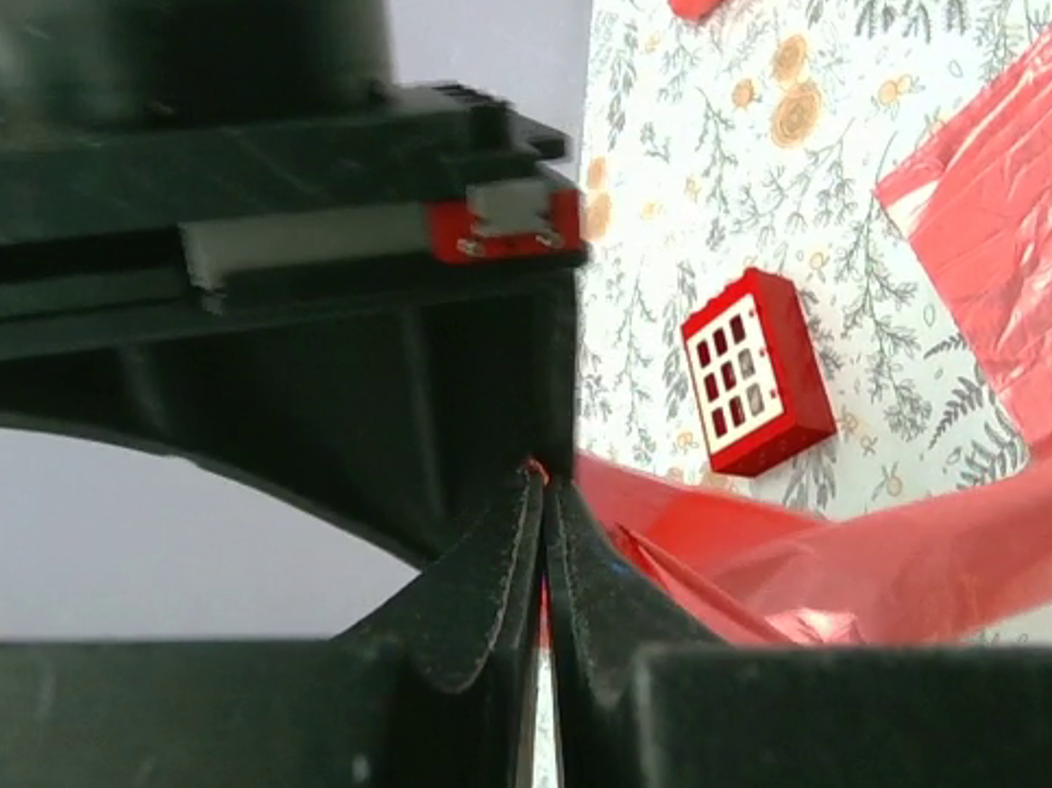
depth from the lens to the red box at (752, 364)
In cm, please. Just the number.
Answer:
45.4
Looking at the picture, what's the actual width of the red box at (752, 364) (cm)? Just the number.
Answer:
6.9
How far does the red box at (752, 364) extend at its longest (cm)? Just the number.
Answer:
10.0
